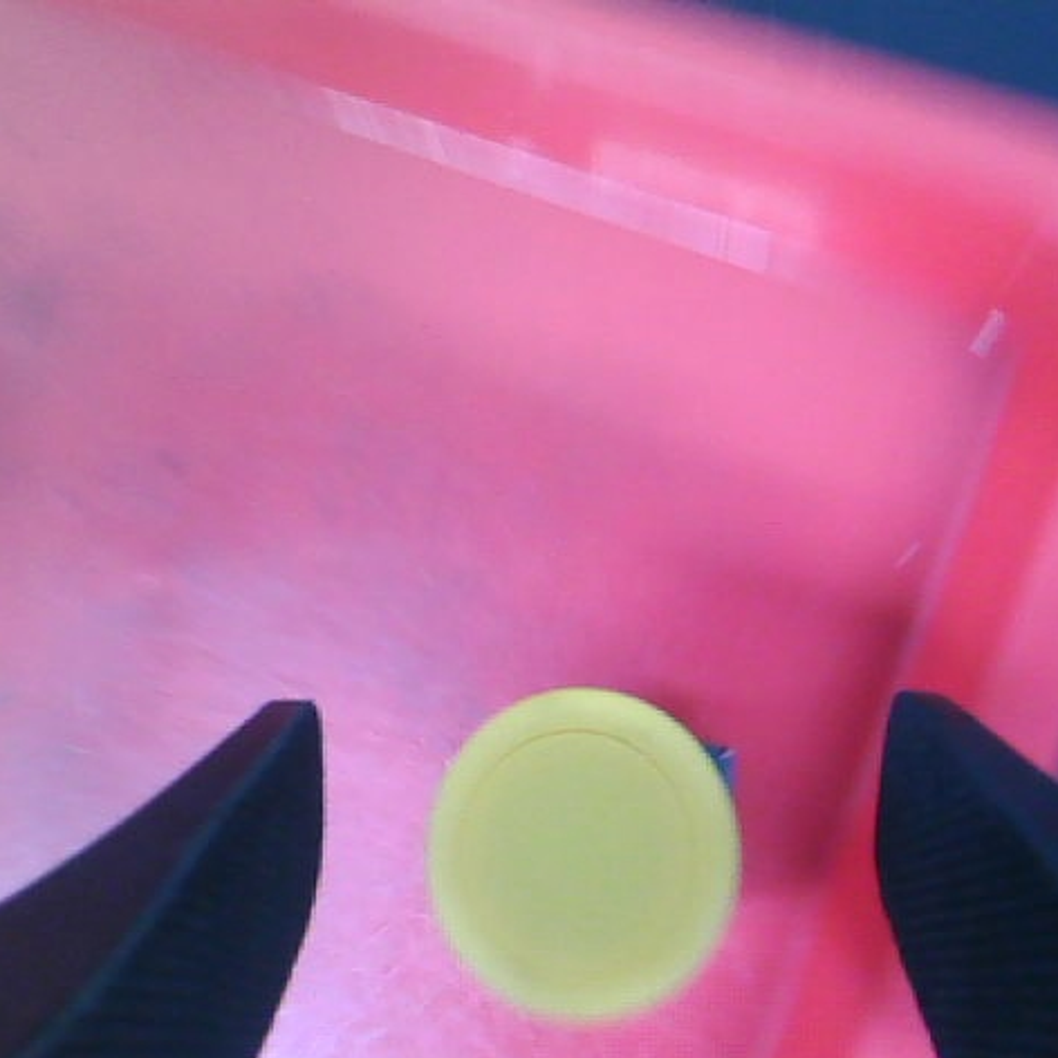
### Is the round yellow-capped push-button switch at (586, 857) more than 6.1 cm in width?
No.

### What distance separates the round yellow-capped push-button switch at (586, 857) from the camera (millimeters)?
140 mm.

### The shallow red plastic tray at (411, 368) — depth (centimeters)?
24.2 cm.

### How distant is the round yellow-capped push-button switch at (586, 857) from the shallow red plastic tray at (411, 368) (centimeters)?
13.2 cm.

